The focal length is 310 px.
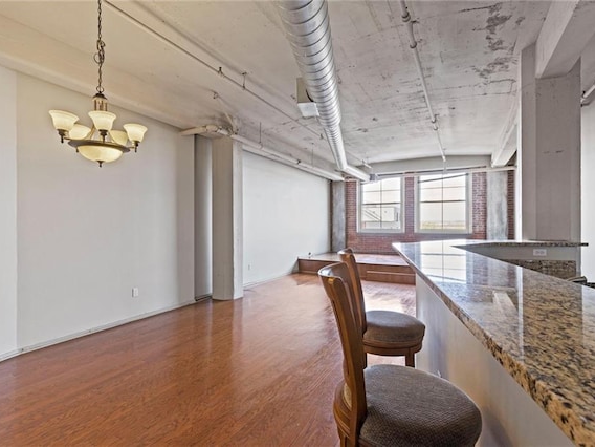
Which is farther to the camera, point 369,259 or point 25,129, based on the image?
point 369,259

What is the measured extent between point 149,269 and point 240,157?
7.74 feet

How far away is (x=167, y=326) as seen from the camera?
13.1 feet

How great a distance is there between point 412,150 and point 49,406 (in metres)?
7.87

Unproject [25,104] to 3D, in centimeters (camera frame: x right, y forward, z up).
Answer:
(-277, 320, 121)

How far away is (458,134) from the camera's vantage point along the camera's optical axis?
6467 mm

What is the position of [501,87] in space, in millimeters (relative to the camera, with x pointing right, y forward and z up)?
(2762, 4238, 1840)

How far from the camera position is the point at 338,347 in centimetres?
330

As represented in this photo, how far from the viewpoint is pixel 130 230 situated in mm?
4233

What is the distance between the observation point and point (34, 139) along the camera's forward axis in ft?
10.7

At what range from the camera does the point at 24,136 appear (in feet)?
10.4

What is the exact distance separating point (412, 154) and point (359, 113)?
3648 millimetres

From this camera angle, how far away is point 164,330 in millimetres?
3884

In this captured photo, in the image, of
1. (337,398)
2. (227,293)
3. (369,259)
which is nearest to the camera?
(337,398)

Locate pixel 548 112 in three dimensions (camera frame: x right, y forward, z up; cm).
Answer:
(246, 306, 108)

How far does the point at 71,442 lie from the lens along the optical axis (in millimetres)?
1907

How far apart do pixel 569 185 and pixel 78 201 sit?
5.21 metres

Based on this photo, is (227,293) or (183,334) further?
(227,293)

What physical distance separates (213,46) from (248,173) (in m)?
3.39

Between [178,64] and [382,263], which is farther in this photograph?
[382,263]

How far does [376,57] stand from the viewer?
344 centimetres

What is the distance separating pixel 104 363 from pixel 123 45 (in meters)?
3.15

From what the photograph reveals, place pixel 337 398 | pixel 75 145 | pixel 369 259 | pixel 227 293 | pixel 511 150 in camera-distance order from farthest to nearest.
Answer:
pixel 369 259 → pixel 511 150 → pixel 227 293 → pixel 75 145 → pixel 337 398
